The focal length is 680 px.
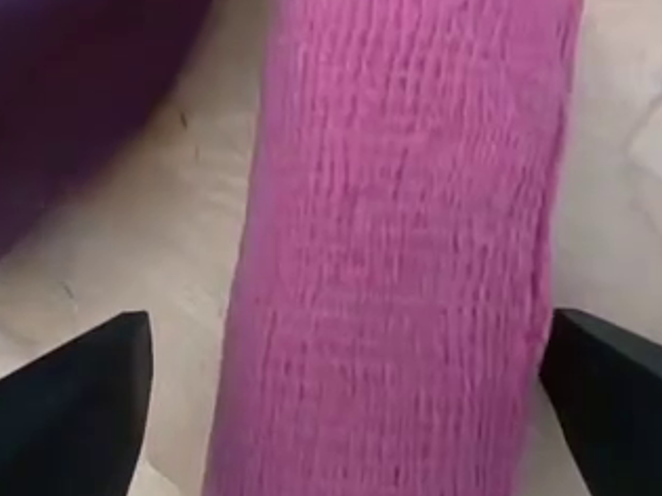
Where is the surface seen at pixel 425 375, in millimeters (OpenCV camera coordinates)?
(11, 16, 86)

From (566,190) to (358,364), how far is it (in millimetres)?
58

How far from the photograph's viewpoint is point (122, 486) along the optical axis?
3.59 inches

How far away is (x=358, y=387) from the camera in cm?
8.6

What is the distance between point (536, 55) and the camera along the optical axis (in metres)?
0.09

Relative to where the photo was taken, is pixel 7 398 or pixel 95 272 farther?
pixel 95 272

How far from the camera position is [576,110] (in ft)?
0.40

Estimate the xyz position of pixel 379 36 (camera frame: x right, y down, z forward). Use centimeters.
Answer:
(0.6, -2.6, 8.5)

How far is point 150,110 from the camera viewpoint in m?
0.14

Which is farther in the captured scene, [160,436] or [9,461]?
[160,436]

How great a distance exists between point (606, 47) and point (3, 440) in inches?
4.42

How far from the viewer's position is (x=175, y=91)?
5.48 inches

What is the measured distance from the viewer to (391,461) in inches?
3.40

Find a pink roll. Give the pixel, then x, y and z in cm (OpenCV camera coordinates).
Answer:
[396,196], at (0.8, -0.6, 8.6)

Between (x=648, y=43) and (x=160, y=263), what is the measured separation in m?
0.10

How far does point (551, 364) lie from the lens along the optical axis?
0.348 feet
